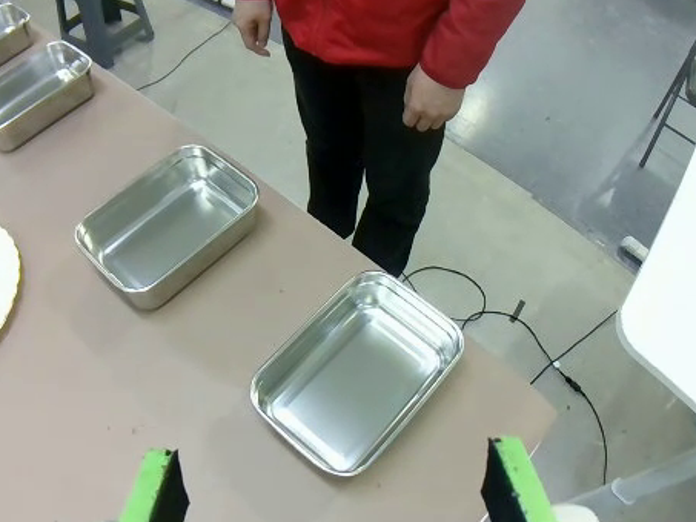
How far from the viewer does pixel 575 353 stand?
1572 mm

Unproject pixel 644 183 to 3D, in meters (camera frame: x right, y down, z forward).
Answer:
(1.195, -0.328, 2.009)

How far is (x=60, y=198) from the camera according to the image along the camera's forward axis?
635 mm

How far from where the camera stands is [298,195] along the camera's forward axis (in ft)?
5.976

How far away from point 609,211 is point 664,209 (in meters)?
0.282

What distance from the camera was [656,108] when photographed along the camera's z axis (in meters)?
2.305

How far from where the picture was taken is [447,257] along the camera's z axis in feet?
5.677

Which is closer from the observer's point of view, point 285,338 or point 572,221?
point 285,338

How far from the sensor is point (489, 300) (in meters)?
1.653

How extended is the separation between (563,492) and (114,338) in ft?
4.164

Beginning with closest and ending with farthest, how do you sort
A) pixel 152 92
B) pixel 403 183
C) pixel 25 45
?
pixel 25 45, pixel 403 183, pixel 152 92

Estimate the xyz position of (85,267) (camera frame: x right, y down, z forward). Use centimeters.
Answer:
(-29.8, 0.4, 58.3)

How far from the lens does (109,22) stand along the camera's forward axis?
2.204 meters

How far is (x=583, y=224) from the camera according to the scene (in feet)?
6.099

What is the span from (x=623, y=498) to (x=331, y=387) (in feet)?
2.387

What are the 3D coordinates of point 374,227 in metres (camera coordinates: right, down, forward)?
(0.064, -0.081, 1.356)

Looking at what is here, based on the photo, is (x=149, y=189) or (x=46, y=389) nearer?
(x=46, y=389)

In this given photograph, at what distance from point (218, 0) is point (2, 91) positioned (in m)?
1.977

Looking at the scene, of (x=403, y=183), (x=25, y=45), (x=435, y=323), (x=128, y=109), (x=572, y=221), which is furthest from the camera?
(x=572, y=221)

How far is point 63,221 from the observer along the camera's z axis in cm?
61.6

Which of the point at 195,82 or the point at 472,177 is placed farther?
the point at 195,82

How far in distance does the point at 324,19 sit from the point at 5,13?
0.599 metres

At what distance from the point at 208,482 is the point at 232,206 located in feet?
1.021
